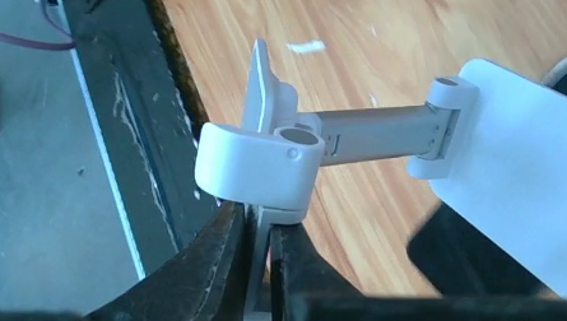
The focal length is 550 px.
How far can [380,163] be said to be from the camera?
35.0cm

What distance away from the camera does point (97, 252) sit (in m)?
0.56

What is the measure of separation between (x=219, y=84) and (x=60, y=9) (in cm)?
28.8

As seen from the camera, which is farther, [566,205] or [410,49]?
[410,49]

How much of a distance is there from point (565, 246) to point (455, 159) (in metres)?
0.06

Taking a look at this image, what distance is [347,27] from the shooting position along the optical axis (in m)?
0.37

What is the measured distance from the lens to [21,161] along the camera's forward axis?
676 millimetres

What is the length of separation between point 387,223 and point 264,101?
0.712ft

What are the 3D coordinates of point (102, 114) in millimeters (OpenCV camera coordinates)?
(-183, -47, 553)

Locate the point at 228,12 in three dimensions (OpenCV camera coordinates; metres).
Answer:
(-0.045, -0.121, 0.444)

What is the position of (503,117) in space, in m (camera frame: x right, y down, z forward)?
(0.087, -0.017, 0.216)

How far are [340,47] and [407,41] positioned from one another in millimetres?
50

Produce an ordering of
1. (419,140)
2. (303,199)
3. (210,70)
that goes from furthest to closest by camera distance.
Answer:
(210,70) → (419,140) → (303,199)

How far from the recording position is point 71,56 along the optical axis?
1.975 ft

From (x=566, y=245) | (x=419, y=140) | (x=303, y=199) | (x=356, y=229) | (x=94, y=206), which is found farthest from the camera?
(x=94, y=206)

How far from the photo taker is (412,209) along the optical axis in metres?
0.34

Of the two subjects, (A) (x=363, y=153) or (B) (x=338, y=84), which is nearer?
(A) (x=363, y=153)

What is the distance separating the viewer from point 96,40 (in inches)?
22.28

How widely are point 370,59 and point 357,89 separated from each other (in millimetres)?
21

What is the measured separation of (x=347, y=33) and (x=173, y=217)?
22.4 centimetres

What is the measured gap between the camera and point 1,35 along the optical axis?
697 millimetres

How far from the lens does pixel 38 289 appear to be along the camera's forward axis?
2.096ft

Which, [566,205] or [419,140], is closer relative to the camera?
[566,205]
